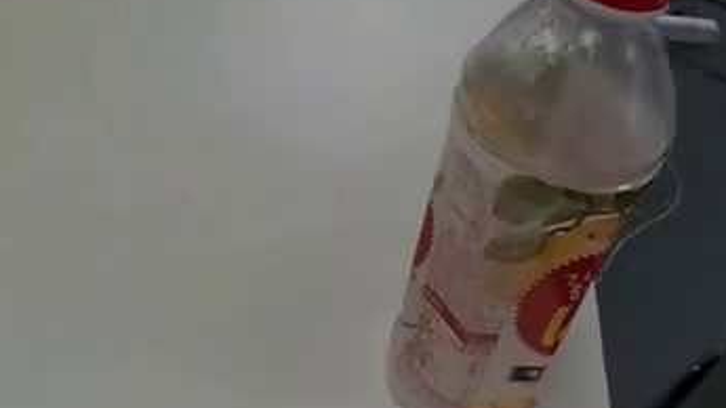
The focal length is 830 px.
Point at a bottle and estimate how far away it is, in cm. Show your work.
Position in the image: (556, 133)
Opposite edges: (450, 131), (649, 183)
Size in pixels = √((649 − 450)² + (183 − 131)²) = 206 px
Actual size ≈ 6.2 cm
Distance from the camera = focal length × actual size ÷ size in pixels = 830 × 6.2 ÷ 206 = 25.0 cm
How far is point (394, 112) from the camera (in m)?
0.47
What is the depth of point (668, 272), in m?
1.70
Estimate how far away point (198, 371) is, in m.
0.34
